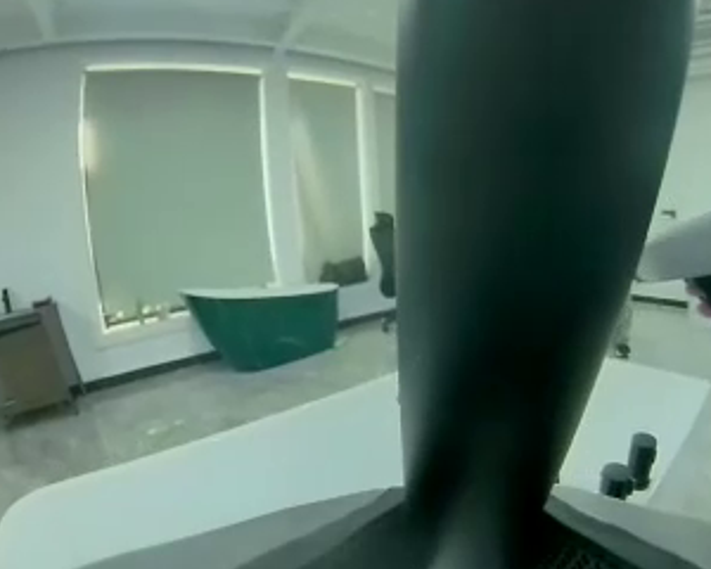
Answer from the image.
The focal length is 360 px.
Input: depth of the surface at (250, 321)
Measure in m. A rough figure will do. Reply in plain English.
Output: From the lens, the surface at (250, 321) is about 2.8 m away.
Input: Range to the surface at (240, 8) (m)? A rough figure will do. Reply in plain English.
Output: Relative to the camera, the surface at (240, 8) sits at a depth of 2.7 m.
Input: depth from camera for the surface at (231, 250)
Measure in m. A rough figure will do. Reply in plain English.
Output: The camera is separated from the surface at (231, 250) by 3.5 m.
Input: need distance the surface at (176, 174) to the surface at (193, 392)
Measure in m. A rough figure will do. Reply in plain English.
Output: As the crow flies, the surface at (176, 174) to the surface at (193, 392) is 1.9 m.
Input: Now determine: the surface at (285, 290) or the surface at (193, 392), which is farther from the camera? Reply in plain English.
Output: Between the surface at (285, 290) and the surface at (193, 392), the more distant from the lens is the surface at (285, 290).
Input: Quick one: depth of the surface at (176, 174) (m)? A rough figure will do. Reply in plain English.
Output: The distance between the camera and the surface at (176, 174) comes out to 3.2 m.
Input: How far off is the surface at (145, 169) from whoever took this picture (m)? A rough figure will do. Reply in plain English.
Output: The range from the camera to the surface at (145, 169) is 3.0 m.
